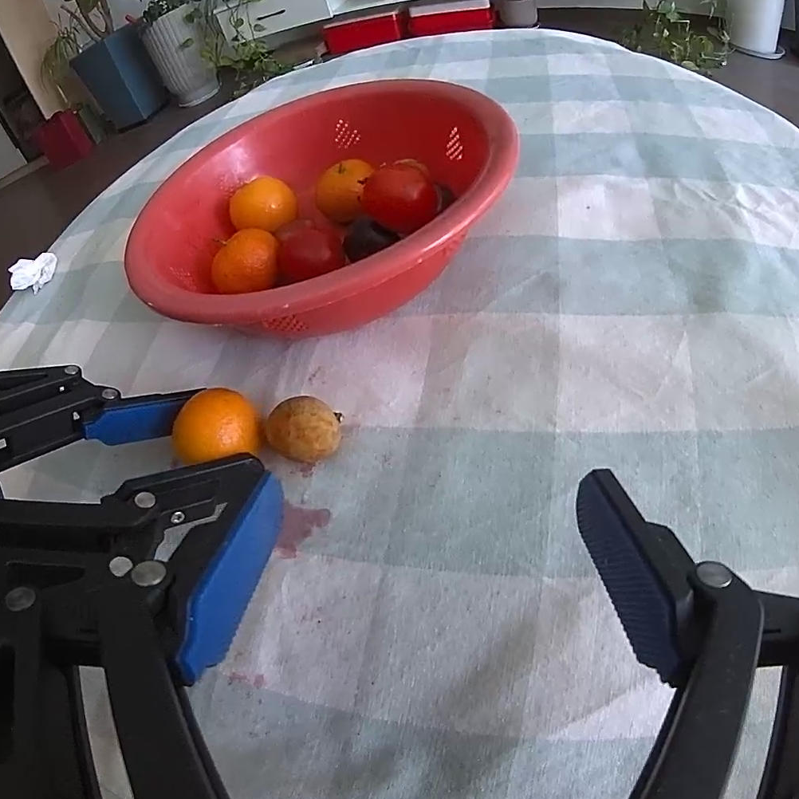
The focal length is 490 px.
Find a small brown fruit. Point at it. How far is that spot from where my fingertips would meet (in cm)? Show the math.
Where the fingertips would meet: at (431, 483), depth ≈ 12.9 cm
Small brown fruit: at (303, 427), depth ≈ 17.0 cm
Forward = object depth - fingertip depth = 17.0 - 12.9 = 4.1 cm
Right of the fingertips ≈ -4.6 cm
Down from the fingertips ≈ -0.8 cm
Straight-line distance = √(forward² + right² + down²) = √(4.1² + (-4.6)² + (-0.8)²) = 6.2 cm
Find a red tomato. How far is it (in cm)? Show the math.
Position in the image: (400, 199)
Edge pixels: (377, 221), (424, 174)
Span in the image = √((424 - 377)² + (221 - 174)²) = 66 px
Actual span ≈ 3.0 cm
Depth = focal length · actual span / span in the image = 490 · 3.0 / 66 = 22.3 cm
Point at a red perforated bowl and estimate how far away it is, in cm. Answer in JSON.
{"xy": [458, 131], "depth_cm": 24.2}
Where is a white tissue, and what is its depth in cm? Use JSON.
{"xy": [33, 275], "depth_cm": 31.2}
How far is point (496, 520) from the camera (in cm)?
15.8
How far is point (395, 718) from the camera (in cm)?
12.1
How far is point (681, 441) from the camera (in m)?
0.159
